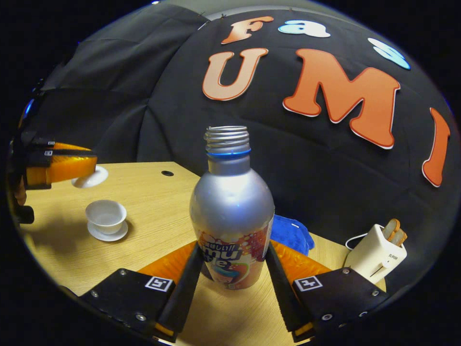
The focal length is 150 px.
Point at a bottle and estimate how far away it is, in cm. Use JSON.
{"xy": [231, 211], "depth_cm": 8.1}
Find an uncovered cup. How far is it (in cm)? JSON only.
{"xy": [105, 215], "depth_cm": 20.4}
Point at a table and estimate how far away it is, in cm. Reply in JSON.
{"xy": [154, 211], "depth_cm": 31.7}
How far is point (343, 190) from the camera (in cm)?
33.4
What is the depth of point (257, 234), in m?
0.089
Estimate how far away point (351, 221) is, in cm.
33.1
